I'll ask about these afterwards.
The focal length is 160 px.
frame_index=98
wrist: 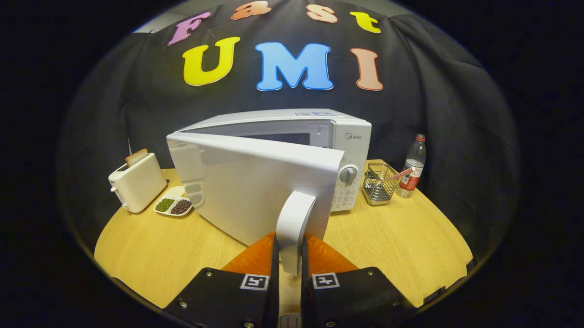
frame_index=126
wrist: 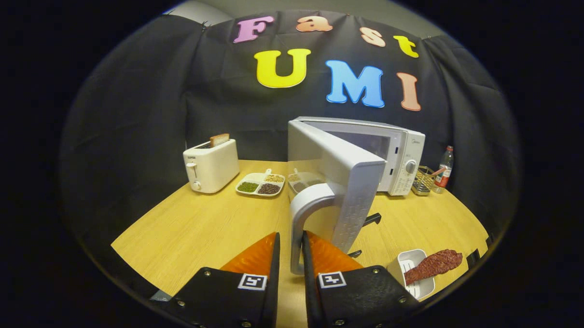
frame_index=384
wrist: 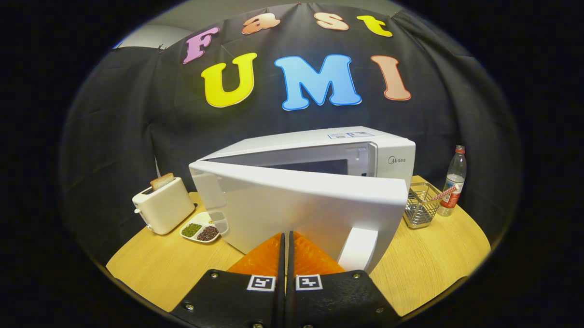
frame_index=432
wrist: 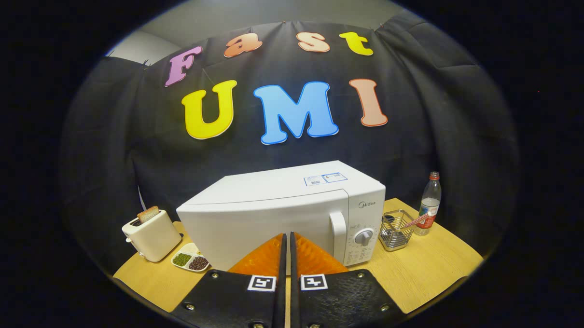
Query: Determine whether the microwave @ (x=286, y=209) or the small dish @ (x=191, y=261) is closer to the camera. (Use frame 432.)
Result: The microwave.
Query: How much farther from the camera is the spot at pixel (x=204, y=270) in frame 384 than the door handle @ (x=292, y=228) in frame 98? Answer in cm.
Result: 11.8 centimetres.
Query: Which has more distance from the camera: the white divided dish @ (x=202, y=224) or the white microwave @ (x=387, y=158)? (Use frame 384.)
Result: The white divided dish.
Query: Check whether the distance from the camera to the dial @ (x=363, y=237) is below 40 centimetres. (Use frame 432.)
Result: Yes.
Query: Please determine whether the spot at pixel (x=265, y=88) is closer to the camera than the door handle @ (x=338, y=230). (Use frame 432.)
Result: No.
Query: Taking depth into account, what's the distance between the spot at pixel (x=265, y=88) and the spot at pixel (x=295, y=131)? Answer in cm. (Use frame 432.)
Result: 27.6 centimetres.
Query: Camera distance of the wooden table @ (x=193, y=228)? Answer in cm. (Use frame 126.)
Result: 29.8 centimetres.
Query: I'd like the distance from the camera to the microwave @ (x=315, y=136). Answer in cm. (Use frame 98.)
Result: 26.4 centimetres.
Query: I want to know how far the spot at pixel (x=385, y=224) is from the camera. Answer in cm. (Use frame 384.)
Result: 9.3 centimetres.
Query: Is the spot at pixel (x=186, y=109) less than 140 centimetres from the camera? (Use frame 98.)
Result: Yes.
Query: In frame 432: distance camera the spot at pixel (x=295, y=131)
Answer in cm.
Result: 66.0 centimetres.
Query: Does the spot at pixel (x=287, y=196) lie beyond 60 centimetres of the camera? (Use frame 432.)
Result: No.
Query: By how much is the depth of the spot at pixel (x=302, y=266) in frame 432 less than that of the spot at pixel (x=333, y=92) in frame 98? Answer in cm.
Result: 54.6 centimetres.
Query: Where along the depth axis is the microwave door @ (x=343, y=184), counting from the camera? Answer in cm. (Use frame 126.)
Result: 11.0 centimetres.
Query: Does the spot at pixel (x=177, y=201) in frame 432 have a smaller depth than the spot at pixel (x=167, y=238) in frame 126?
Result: No.
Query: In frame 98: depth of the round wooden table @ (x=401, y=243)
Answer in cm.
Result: 22.8 centimetres.
